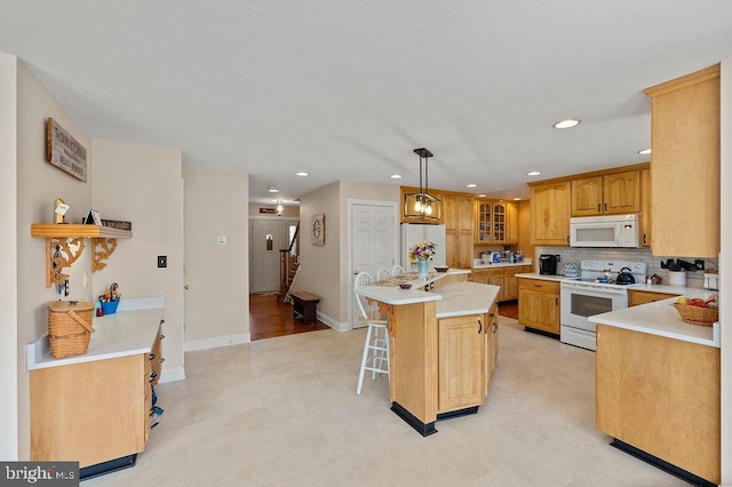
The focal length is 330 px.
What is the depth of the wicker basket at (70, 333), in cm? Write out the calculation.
Edge pixels: (69, 301), (69, 357)
Actual span ~ 32.0 cm
Span in pixels = 357 - 301 = 56 px
Depth = focal length * actual span / span in pixels = 330 * 32.0 / 56 = 188.6 cm
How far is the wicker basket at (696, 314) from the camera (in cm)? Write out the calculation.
Edge pixels: (675, 309), (718, 313)
Actual span ~ 26.4 cm
Span in pixels = sqrt((718 - 675)**2 + (313 - 309)**2) = 43 px
Depth = focal length * actual span / span in pixels = 330 * 26.4 / 43 = 202.6 cm
